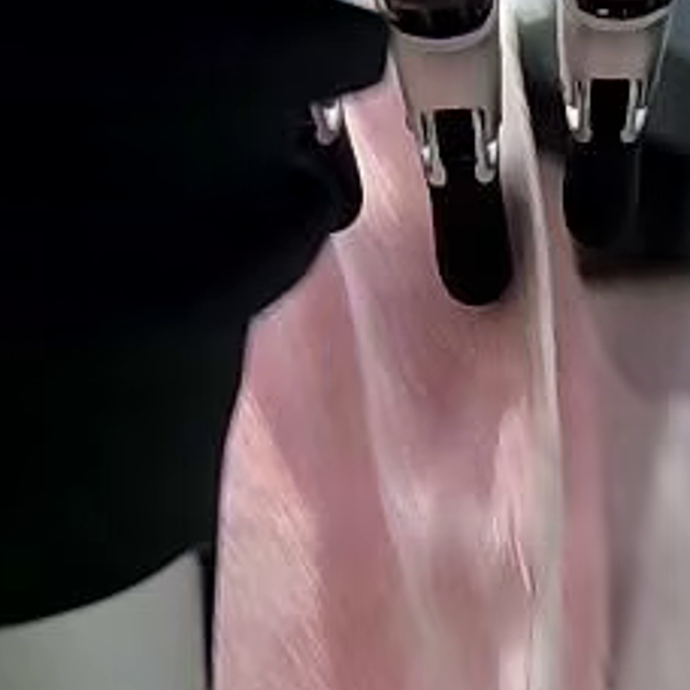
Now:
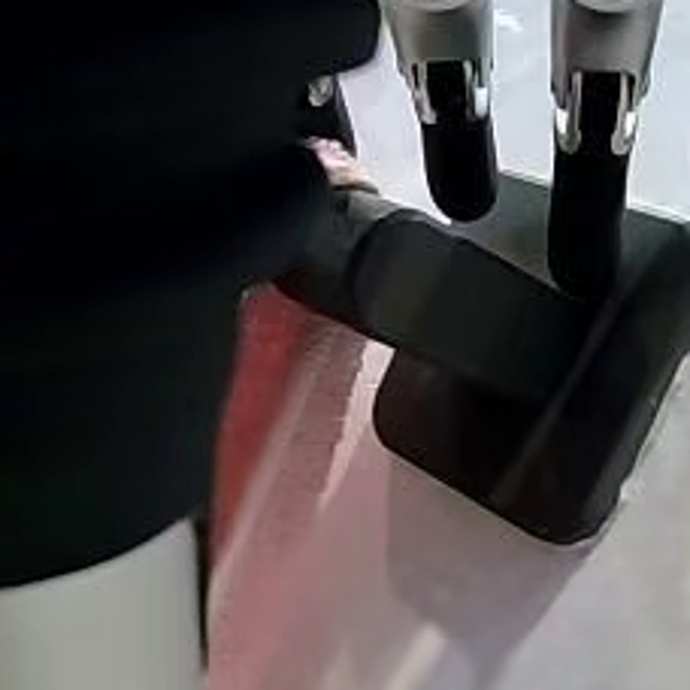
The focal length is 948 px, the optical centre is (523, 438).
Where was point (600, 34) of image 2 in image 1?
on the gripper
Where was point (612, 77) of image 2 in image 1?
on the gripper
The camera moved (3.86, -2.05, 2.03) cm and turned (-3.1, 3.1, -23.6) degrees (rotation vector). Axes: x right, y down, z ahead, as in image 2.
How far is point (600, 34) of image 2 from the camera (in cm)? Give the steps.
Match in image 1: it moves with the camera, so can't triangulate
Estimated depth ≈ 14.6 cm
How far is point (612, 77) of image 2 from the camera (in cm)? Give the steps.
Match in image 1: it moves with the camera, so can't triangulate
Estimated depth ≈ 15.3 cm
